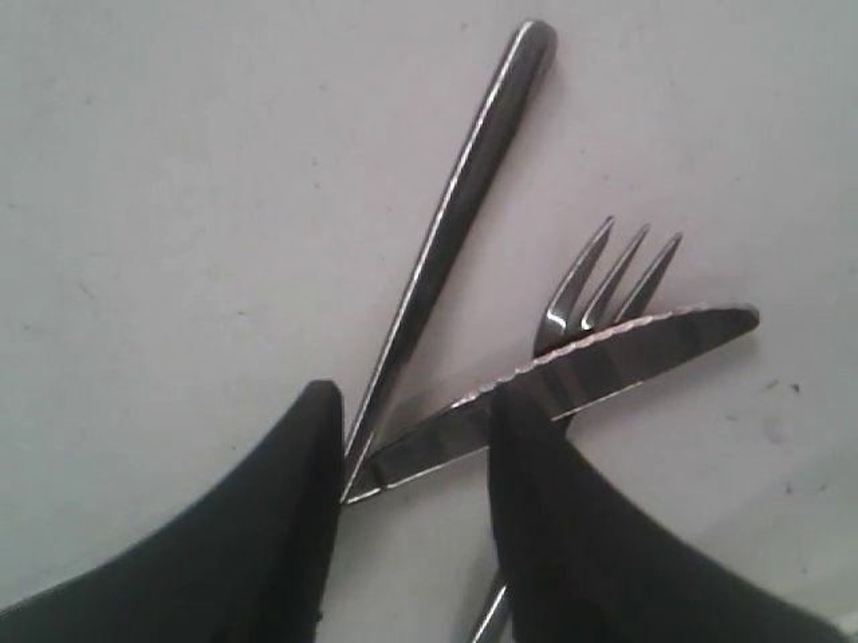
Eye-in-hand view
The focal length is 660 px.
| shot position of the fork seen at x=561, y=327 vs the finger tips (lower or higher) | Higher |
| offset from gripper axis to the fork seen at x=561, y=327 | Right 3.3 cm, then up 0.8 cm |
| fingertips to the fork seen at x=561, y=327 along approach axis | 4.5 cm |
